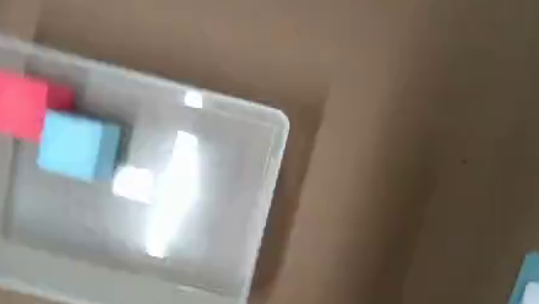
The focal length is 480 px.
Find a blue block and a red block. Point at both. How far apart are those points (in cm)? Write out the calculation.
Blue block: pixel (79, 145), depth ~ 49.9 cm
Red block: pixel (18, 99), depth ~ 49.1 cm
Difference across the image ~ 7.5 cm
Depth difference = 49.9 - 49.1 = 0.8 cm
Total distance = sqrt(difference across the image**2 + depth difference**2) = sqrt(7.5**2 + 0.8**2) = 7.5 cm
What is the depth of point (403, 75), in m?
0.54
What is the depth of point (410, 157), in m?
0.56
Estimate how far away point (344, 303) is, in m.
0.59
